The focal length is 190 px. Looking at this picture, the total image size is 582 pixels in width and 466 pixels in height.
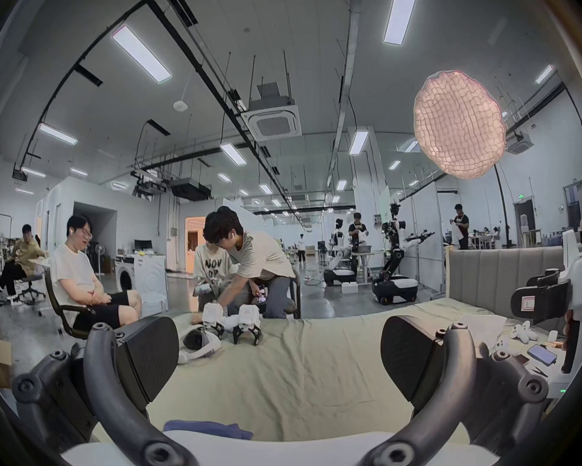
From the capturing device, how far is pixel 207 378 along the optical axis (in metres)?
0.525

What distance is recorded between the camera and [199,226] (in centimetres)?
719.4

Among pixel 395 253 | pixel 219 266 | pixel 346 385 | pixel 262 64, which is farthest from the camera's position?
pixel 262 64

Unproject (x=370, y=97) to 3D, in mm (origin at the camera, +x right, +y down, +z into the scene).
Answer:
(2387, -3908, 4420)

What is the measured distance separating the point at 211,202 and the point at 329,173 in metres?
4.952

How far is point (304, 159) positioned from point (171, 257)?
21.585ft

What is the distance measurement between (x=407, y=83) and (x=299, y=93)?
10.077ft

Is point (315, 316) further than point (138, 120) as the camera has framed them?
No

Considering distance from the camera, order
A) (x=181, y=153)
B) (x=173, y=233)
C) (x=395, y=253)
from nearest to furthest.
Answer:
(x=395, y=253) < (x=181, y=153) < (x=173, y=233)

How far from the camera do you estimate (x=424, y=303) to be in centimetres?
111.8

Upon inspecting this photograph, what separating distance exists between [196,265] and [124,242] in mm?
5702

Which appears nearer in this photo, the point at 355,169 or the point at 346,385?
the point at 346,385

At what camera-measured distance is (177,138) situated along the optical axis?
18.344ft

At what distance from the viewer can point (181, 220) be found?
7.089 metres

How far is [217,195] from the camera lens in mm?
7733

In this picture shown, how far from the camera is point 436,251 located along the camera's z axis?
2.563 m

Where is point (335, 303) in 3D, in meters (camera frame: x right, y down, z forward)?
(0.740, 1.157, 3.005)

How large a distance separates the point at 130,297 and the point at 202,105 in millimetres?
5437

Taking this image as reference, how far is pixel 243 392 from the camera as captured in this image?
1.559ft

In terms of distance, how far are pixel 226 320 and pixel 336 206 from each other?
6.986 m

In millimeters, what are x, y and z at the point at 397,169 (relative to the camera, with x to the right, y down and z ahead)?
(4299, -2510, 6782)

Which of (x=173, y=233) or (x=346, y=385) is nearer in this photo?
(x=346, y=385)

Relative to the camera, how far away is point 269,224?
310.20 inches
